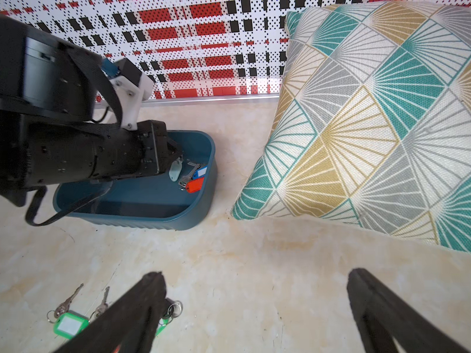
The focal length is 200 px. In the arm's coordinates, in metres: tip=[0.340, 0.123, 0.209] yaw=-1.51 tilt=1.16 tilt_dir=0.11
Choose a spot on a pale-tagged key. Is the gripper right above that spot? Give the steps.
Pale-tagged key: pixel (63, 308)
Where the gripper would land: (271, 325)
Gap right in the picture ≈ -0.292 m
Gap up in the picture ≈ 0.018 m
Picture right, in the arm's axes = (cos(yaw), sin(yaw)) = (cos(-1.51), sin(-1.51)) = (0.061, -0.998)
Picture up, in the arm's axes = (-sin(yaw), cos(yaw)) = (0.998, 0.061)
Move = gap right × picture right + gap up × picture up = -0.292 × (0.061, -0.998) + 0.018 × (0.998, 0.061) = (0.000, 0.293) m
Target = tip + move = (0.340, 0.123) + (0.000, 0.293) = (0.340, 0.416) m
Distance to move = √(0.000² + 0.293²) = 0.293 m
Lined up (within 0.02 m)? 0.293 ≥ 0.02, so no
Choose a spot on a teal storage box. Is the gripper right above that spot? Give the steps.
Teal storage box: pixel (143, 202)
Where the gripper would land: (271, 325)
Gap right in the picture ≈ -0.226 m
Gap up in the picture ≈ 0.170 m
Picture right, in the arm's axes = (cos(yaw), sin(yaw)) = (cos(-1.51), sin(-1.51)) = (0.061, -0.998)
Picture up, in the arm's axes = (-sin(yaw), cos(yaw)) = (0.998, 0.061)
Move = gap right × picture right + gap up × picture up = -0.226 × (0.061, -0.998) + 0.170 × (0.998, 0.061) = (0.156, 0.236) m
Target = tip + move = (0.340, 0.123) + (0.156, 0.236) = (0.496, 0.359) m
Distance to move = √(0.156² + 0.236²) = 0.283 m
Lined up (within 0.02 m)? 0.283 ≥ 0.02, so no
